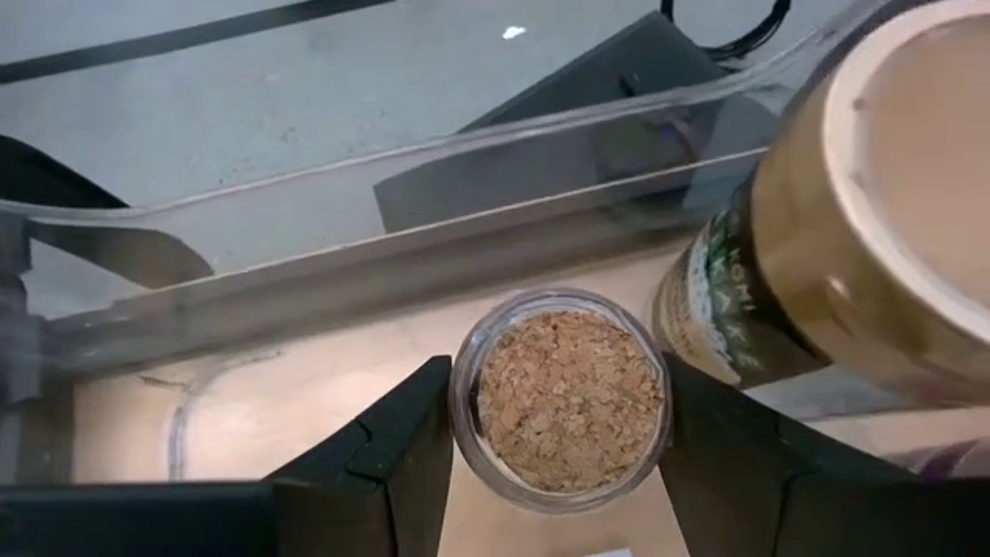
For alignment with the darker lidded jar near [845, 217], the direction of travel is right.
